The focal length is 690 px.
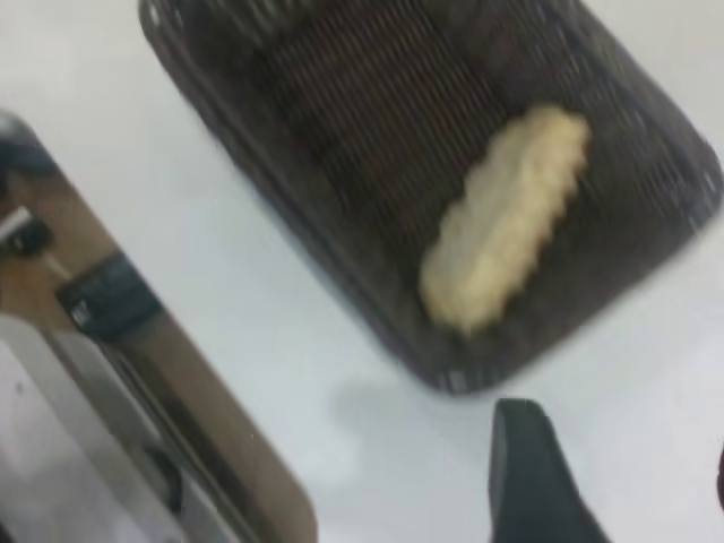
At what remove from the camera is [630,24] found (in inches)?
18.70

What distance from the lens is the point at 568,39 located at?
37.1 cm

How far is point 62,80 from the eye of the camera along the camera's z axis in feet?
1.510

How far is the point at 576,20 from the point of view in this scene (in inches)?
14.31

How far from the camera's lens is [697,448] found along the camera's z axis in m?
0.436

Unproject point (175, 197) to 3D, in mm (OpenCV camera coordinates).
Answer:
(-118, -52, 449)

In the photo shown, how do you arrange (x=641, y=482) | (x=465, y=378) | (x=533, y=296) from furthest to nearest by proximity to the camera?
1. (x=641, y=482)
2. (x=533, y=296)
3. (x=465, y=378)

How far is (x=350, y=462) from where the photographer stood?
42.9 centimetres

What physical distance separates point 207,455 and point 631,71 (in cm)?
89.3

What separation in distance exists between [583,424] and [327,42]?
294mm

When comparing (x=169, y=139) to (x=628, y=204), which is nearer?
(x=628, y=204)

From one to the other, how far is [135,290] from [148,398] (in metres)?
0.255

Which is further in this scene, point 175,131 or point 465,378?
point 175,131

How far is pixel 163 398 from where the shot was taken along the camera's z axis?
112.7 centimetres

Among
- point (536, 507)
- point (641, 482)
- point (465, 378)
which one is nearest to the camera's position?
point (536, 507)

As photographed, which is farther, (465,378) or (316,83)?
(316,83)

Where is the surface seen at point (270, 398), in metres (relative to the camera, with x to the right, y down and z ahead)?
(-0.054, 0.076, 0.432)

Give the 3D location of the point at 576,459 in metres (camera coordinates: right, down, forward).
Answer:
(0.137, 0.114, 0.433)

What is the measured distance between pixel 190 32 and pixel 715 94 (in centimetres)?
34.5

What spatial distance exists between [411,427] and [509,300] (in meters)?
0.108

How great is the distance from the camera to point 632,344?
17.48 inches

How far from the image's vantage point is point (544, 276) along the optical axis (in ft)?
1.317

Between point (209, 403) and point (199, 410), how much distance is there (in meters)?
0.021
